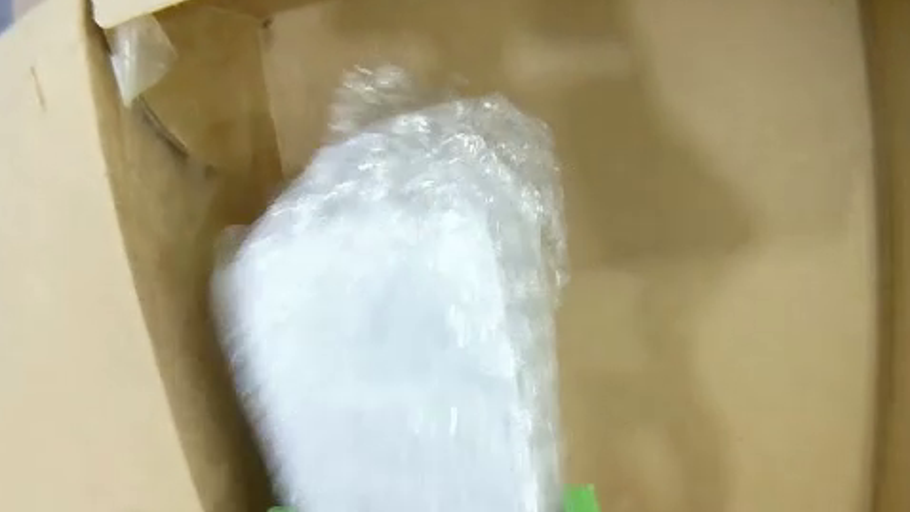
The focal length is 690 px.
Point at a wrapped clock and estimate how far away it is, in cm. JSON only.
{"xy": [402, 444], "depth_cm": 12.4}
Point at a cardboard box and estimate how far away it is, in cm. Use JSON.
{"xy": [762, 216], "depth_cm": 18.3}
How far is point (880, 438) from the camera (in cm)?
19.6
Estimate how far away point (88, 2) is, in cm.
10.9
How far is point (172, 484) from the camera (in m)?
0.140
